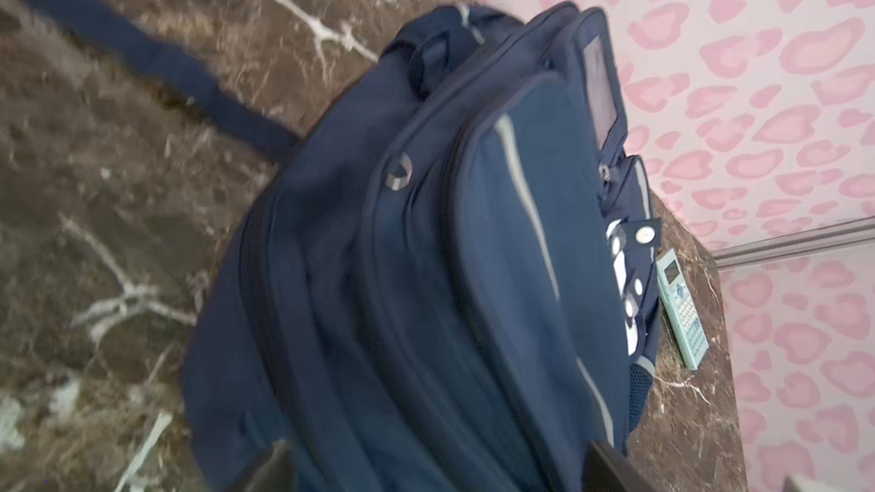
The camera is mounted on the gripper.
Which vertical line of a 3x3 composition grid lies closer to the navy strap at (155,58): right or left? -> left
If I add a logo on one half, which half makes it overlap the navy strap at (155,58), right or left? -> left
